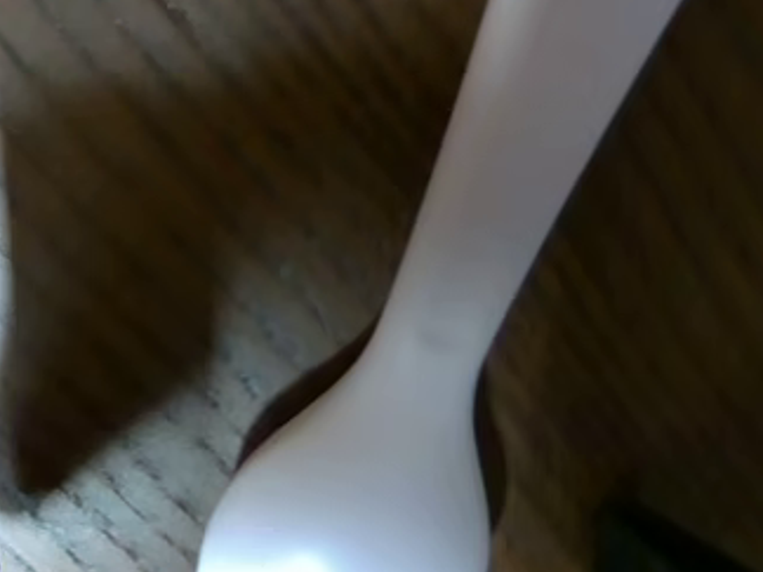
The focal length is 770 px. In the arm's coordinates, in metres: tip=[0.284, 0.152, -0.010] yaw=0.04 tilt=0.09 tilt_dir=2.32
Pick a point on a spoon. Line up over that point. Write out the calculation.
Spoon: pixel (344, 544)
Spot straight below the gripper: (279, 542)
Gap right in the picture: about 0.008 m
Gap up in the picture: about 0.003 m
Picture right, in the arm's axes = (cos(yaw), sin(yaw)) = (cos(0.04), sin(0.04)) = (0.999, 0.040)
Picture up, in the arm's axes = (-sin(yaw), cos(yaw)) = (-0.040, 0.999)
Move = gap right * picture right + gap up * picture up = 0.008 * (0.999, 0.040) + 0.003 * (-0.040, 0.999) = (0.008, 0.003) m
New position = tip + move = (0.284, 0.152) + (0.008, 0.003) = (0.292, 0.155) m
Length of the move = sqrt(0.008^2 + 0.003^2) = 0.009 m
Lined up already (within 0.02 m)? 0.009 < 0.02, so yes
